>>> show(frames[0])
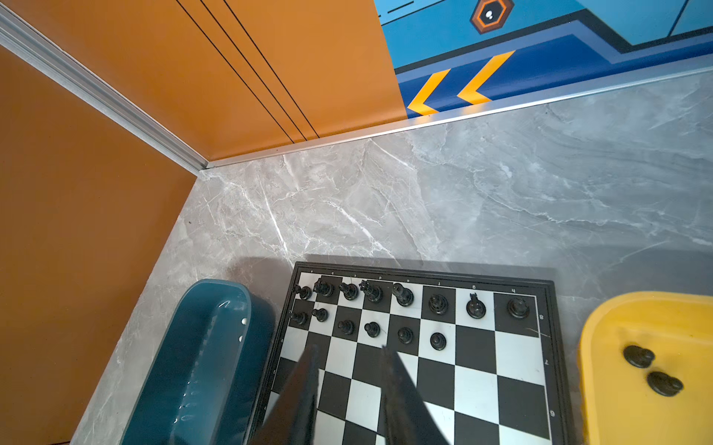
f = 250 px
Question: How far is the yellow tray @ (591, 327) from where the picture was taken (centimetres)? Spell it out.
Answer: Eighteen centimetres.

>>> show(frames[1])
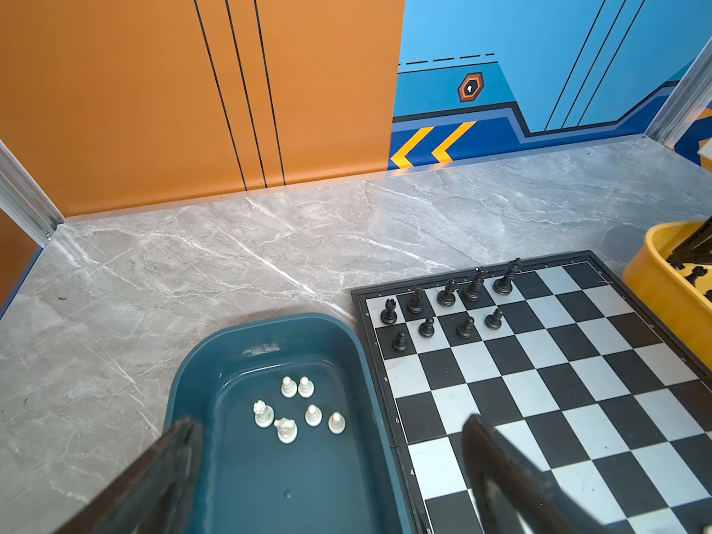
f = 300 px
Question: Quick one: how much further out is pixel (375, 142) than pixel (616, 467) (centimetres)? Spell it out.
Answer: Twenty-nine centimetres.

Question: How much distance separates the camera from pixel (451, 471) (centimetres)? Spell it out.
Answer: Twenty-five centimetres.

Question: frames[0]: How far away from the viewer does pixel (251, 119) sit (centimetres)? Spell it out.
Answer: Fifty-six centimetres.

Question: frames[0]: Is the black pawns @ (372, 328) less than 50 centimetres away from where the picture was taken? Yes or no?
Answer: Yes.

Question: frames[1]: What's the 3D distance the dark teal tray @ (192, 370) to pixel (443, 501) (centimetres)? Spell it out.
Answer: Twenty-three centimetres.

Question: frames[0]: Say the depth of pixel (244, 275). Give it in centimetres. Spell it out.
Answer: Forty-five centimetres.

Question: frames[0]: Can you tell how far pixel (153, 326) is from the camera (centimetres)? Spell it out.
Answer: Fifty centimetres.

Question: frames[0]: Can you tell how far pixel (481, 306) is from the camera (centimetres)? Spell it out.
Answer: Twenty-five centimetres.

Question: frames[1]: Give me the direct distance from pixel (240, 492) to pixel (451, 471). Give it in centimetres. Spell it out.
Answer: Eighteen centimetres.

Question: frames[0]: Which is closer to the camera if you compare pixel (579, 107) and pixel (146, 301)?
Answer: Pixel (579, 107).

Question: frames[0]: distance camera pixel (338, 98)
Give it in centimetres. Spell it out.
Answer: Forty-seven centimetres.

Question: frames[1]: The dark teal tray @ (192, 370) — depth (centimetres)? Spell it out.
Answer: Twenty-five centimetres.

